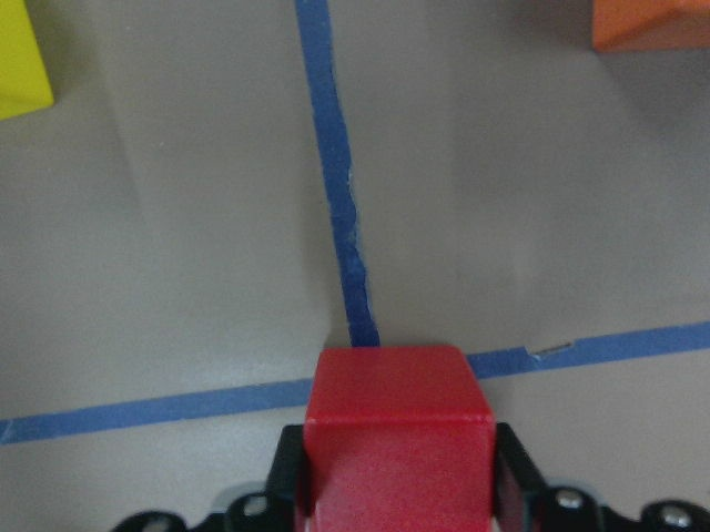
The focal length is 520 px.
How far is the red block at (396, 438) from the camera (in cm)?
12.9
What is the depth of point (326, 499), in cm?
13.2
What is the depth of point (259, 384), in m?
0.184
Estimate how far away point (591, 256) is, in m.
0.170
